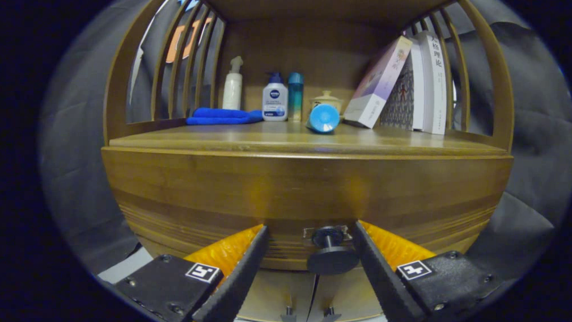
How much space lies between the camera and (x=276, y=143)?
0.127m

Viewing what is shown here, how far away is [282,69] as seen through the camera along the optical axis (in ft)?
1.411

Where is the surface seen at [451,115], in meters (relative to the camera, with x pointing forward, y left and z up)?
(0.228, -0.313, 0.097)

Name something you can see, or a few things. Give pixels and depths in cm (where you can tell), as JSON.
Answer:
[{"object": "white pump bottle", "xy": [274, 100], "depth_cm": 40.2}, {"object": "small lidded jar", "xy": [326, 100], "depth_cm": 35.7}, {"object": "dark round knob", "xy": [331, 254], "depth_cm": 10.2}, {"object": "white spray bottle", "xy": [232, 91], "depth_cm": 40.9}, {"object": "folded blue cloth", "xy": [221, 116], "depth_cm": 32.3}, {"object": "countertop", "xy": [237, 141]}]

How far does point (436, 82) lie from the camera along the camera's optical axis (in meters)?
0.223

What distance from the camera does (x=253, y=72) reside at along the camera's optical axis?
1.441 feet

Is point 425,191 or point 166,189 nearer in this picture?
point 425,191

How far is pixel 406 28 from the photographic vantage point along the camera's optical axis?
289 millimetres

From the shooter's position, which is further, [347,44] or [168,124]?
[347,44]

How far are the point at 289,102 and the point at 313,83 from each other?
3.64 inches

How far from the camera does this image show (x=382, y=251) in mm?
85

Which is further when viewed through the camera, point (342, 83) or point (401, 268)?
point (342, 83)

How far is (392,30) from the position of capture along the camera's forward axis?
1.100 feet

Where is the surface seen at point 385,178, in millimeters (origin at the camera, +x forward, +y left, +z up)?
(117, -71, -15)

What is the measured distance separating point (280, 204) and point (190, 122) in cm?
29.3

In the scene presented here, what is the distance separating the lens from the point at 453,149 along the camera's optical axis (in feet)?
0.354

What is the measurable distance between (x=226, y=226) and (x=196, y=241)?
56 mm

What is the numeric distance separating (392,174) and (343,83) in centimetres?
39.9
